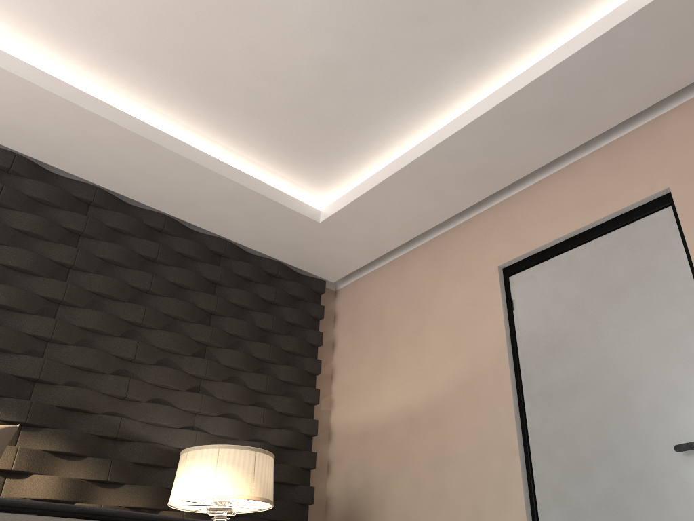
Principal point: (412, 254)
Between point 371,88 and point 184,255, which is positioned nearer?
point 371,88

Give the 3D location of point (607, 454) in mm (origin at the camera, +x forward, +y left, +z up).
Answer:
(2572, -840, -863)

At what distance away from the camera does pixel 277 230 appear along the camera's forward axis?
3.71 m

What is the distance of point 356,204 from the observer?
3499 mm

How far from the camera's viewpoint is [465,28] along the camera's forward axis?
2.67 m

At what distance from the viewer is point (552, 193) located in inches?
128

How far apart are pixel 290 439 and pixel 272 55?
218cm

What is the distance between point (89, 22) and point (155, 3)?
335 mm

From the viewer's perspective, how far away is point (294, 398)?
3.69 meters

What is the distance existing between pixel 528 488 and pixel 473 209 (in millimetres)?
1629

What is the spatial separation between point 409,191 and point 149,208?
5.13ft

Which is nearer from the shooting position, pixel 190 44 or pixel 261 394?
pixel 190 44

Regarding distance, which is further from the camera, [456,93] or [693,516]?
[456,93]

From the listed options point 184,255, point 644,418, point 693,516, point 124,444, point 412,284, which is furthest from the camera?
point 412,284

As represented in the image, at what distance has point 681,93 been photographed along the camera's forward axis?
288cm

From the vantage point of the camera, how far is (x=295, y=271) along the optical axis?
4142mm

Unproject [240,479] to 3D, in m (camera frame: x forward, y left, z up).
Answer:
(2.61, 0.76, -0.98)

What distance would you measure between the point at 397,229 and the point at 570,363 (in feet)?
4.59

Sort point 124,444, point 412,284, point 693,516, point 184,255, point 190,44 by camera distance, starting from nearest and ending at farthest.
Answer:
1. point 693,516
2. point 190,44
3. point 124,444
4. point 184,255
5. point 412,284

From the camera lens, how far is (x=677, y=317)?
2562 mm

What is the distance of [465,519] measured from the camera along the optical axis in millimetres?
2912

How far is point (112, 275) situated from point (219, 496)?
54.0 inches

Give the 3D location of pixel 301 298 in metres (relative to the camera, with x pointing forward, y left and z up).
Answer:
(4.07, 0.76, -0.30)
